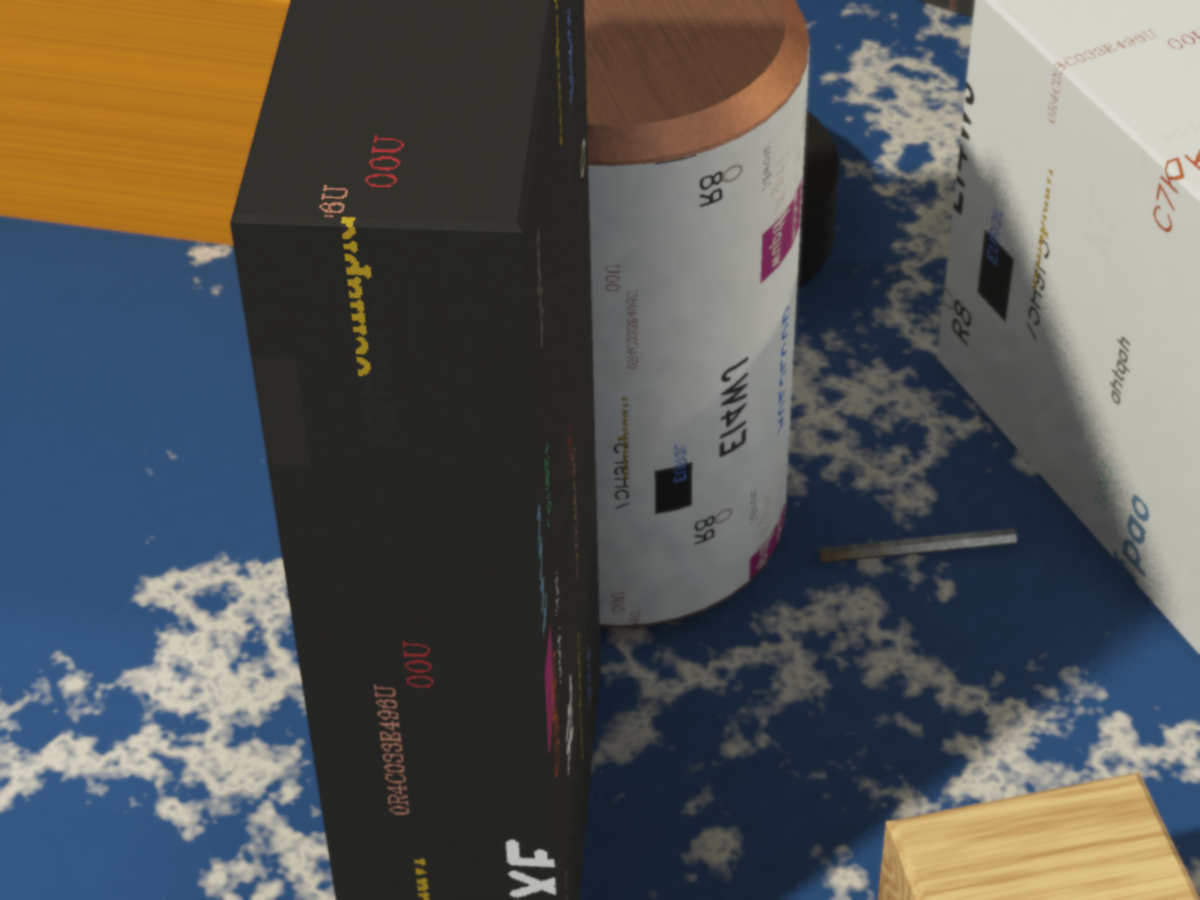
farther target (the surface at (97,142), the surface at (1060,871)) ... surface at (97,142)
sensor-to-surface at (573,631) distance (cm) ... 40.3
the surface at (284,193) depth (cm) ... 29.8
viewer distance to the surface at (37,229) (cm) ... 57.8
